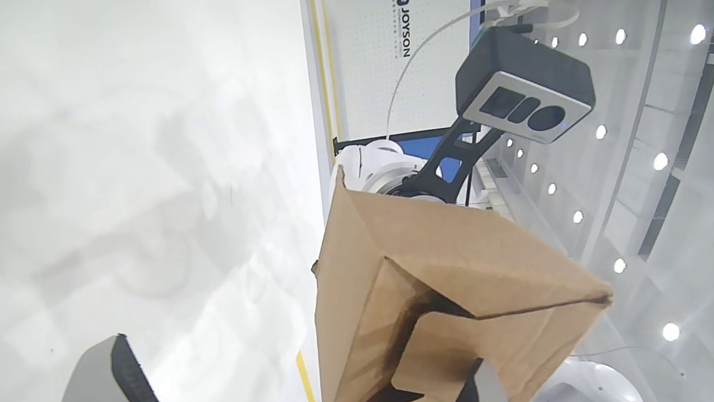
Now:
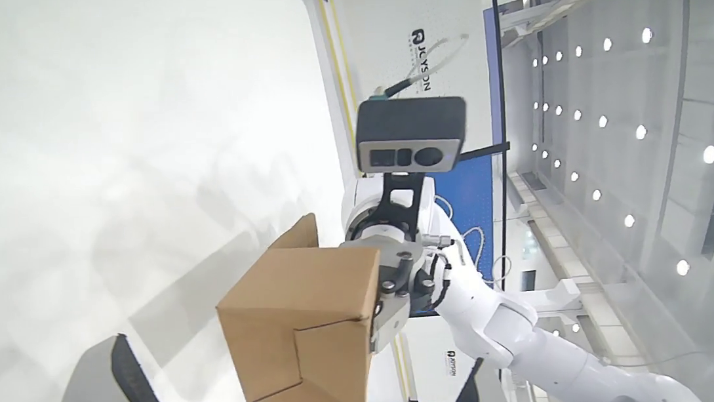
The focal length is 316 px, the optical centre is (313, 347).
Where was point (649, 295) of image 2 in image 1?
hidden
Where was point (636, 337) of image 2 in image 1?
hidden
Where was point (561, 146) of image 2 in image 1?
[526, 136]
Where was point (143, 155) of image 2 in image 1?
[78, 61]
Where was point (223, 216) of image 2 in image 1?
[178, 153]
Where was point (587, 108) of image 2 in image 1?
hidden
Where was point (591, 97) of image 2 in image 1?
hidden
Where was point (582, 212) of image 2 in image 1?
[536, 203]
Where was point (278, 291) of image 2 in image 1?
moved
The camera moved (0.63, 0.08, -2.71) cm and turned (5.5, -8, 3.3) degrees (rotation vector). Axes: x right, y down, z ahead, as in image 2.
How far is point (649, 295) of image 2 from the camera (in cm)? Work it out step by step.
Same point in image 1: hidden, so can't triangulate
Depth ≈ 373.0 cm
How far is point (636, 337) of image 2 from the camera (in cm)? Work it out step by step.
Same point in image 1: hidden, so can't triangulate
Depth ≈ 398.1 cm
